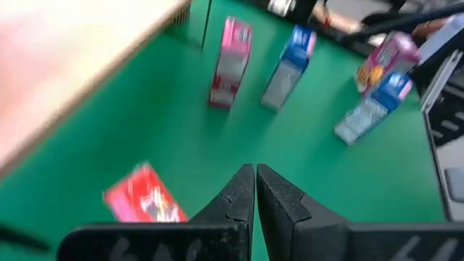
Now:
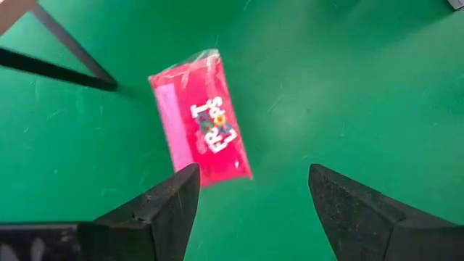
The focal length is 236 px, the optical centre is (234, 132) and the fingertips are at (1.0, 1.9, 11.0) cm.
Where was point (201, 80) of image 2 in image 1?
[142, 182]
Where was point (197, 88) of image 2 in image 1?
[140, 187]
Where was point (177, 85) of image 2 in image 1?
[125, 191]
